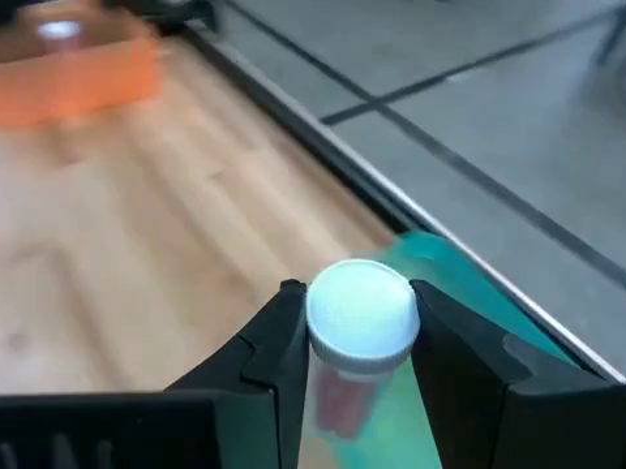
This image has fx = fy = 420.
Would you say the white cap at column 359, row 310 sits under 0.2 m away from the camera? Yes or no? Yes
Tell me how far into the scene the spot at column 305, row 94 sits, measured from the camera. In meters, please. That's 2.010 m.
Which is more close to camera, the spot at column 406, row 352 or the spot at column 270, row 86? The nearer one is the spot at column 406, row 352.
